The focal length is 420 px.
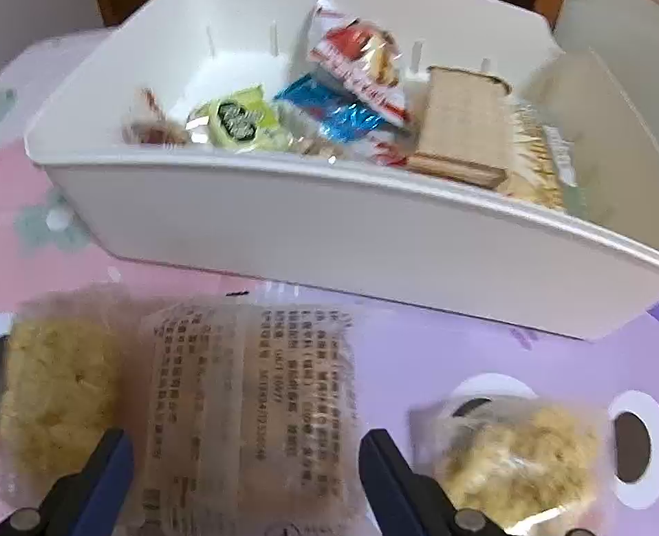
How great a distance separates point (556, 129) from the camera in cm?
26.0

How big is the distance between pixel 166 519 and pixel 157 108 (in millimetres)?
245

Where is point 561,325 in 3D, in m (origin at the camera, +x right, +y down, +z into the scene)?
(0.123, 0.025, 0.195)

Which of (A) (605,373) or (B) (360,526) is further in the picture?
(A) (605,373)

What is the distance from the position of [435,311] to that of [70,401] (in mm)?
173

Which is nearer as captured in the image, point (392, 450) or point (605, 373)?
point (392, 450)

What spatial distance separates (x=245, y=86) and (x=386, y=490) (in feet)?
0.991

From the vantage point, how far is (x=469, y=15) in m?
0.280

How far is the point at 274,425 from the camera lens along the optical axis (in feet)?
0.407

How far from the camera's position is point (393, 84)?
27.4 centimetres

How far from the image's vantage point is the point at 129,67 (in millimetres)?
211

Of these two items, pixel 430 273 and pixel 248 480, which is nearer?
pixel 248 480

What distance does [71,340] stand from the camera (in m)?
0.150

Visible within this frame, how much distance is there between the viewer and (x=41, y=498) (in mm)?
118

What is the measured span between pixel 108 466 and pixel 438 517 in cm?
7.8

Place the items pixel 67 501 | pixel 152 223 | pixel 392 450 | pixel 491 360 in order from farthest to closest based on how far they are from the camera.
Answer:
1. pixel 491 360
2. pixel 152 223
3. pixel 392 450
4. pixel 67 501

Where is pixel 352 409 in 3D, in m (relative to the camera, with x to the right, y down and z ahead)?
(0.009, 0.047, 0.137)

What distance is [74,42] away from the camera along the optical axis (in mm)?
374

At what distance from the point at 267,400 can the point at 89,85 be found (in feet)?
0.583

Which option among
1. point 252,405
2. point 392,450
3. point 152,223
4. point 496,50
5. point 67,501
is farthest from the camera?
point 496,50

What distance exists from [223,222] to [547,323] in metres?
0.165

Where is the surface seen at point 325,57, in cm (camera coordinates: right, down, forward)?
(0.3, -12.8, 23.4)

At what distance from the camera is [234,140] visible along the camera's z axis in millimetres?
240
